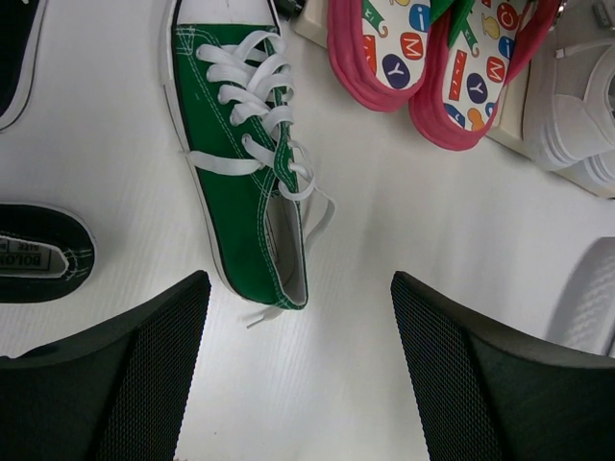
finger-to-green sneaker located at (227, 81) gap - 0.165 m
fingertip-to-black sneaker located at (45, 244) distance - 0.147 m
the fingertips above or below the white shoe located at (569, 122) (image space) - below
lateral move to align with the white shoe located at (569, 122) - 0.255 m to the right
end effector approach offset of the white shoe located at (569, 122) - 0.226 m
